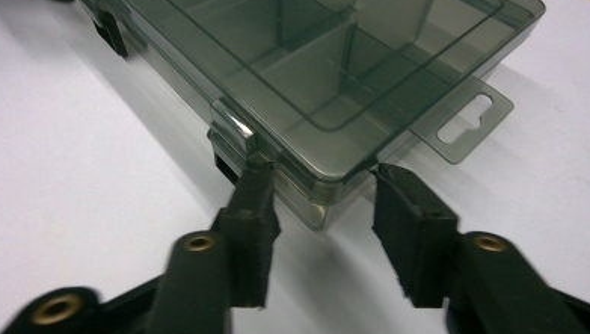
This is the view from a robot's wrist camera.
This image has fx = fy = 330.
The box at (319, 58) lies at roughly 12.6 cm from the camera.
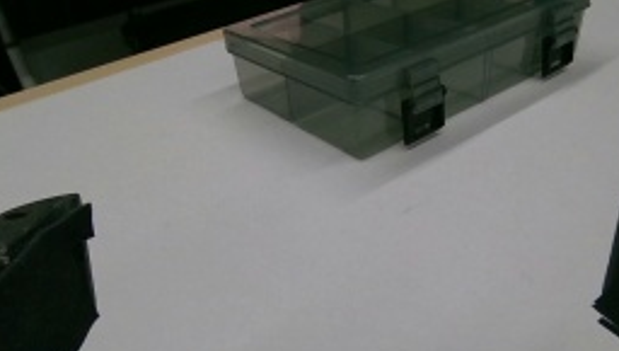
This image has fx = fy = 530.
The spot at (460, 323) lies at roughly 18.0 cm from the camera.
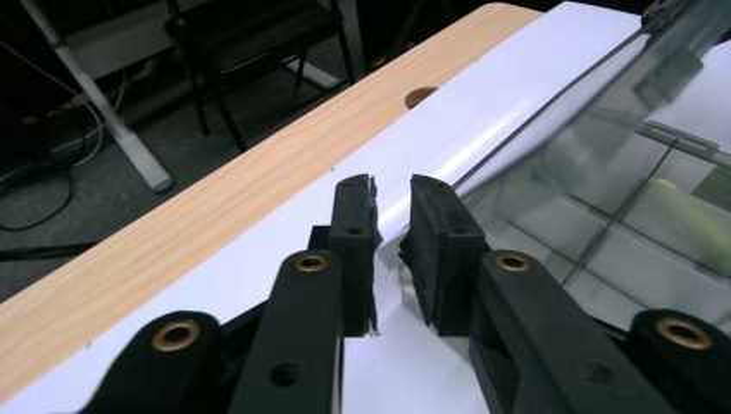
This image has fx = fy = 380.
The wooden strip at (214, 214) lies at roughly 31.9 cm from the camera.
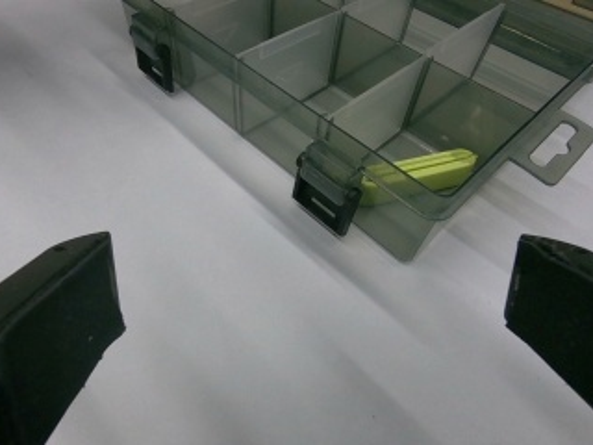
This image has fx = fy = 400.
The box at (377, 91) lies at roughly 15.6 cm from the camera.
